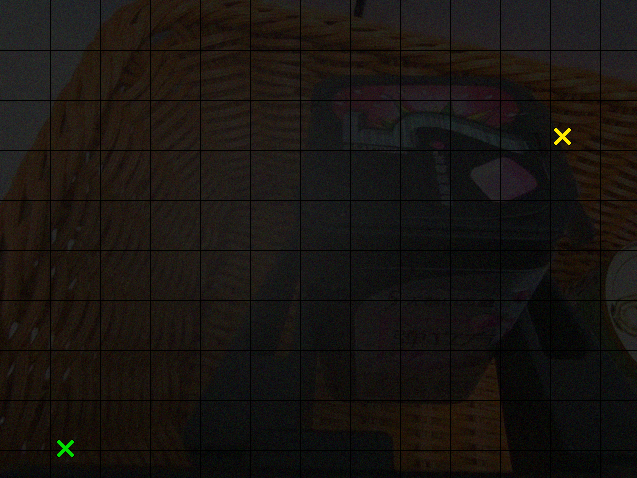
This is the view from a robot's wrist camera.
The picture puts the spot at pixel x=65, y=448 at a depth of 4.7 inches.
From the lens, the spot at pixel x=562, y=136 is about 7.0 inches away.
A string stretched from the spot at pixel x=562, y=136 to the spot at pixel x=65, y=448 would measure 8.1 inches.
